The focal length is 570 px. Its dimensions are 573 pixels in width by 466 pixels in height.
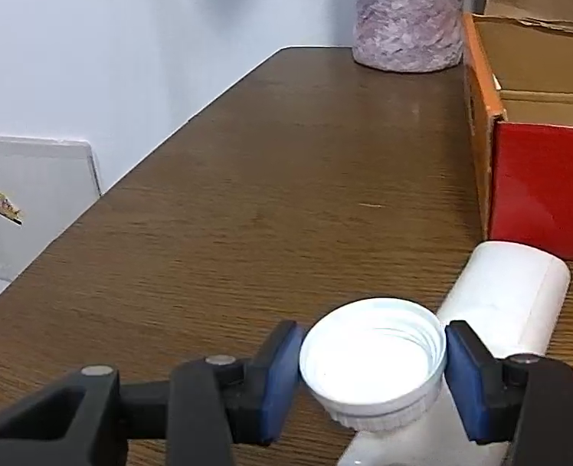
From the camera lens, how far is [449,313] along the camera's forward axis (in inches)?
8.20

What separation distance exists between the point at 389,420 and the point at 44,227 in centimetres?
97.5

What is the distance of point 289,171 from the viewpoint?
358 mm

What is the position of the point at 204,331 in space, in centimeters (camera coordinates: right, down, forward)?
(-3.6, 4.2, 24.1)

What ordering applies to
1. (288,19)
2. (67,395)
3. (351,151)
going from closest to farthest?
(67,395) < (351,151) < (288,19)

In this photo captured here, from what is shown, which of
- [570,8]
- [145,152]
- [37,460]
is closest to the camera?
[37,460]

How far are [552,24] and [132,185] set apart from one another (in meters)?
0.33

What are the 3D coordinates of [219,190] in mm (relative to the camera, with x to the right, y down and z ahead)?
(-41, -25, 346)

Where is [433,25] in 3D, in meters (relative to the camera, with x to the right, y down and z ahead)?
(0.130, -0.188, 0.482)

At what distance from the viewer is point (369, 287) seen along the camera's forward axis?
0.25 meters

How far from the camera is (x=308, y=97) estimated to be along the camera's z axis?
0.47 metres

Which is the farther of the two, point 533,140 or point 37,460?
point 533,140

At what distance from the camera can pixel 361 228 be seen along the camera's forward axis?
0.972 feet

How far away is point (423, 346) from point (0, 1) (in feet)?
2.94

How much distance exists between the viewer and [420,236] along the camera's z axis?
11.15 inches

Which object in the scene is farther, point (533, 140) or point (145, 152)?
point (145, 152)

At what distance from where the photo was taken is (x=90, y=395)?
90 millimetres

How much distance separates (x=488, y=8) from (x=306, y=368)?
48.6cm

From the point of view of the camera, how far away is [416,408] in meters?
0.13

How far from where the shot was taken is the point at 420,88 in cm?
47.1

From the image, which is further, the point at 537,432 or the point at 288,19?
the point at 288,19

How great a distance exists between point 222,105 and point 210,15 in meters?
0.26

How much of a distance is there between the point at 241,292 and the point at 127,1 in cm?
58.4
